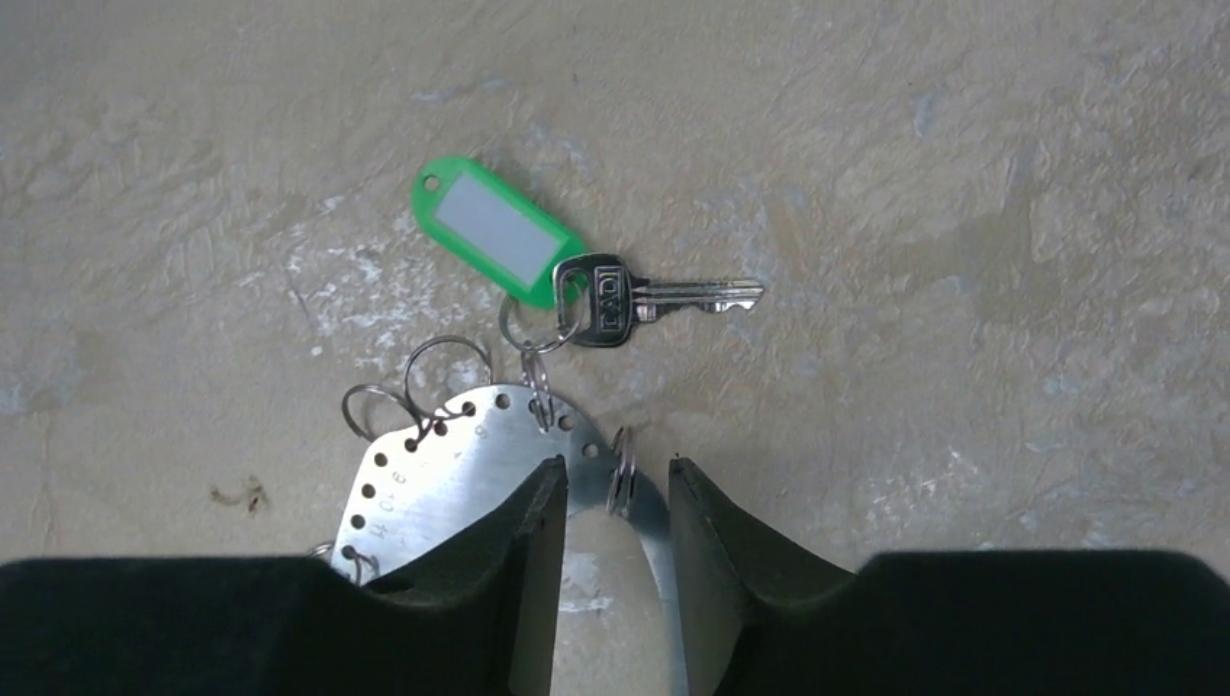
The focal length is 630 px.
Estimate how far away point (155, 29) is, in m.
0.176
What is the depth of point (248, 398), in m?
0.179
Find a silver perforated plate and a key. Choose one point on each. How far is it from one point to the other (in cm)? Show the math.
Silver perforated plate: pixel (432, 482), depth ≈ 17.3 cm
Key: pixel (630, 300), depth ≈ 16.4 cm
Difference across the image ≈ 7.3 cm
Depth difference = 17.3 - 16.4 = 0.9 cm
Distance = √(difference across the image² + depth difference²) = √(7.3² + 0.9²) = 7.4 cm
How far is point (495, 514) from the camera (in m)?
0.112
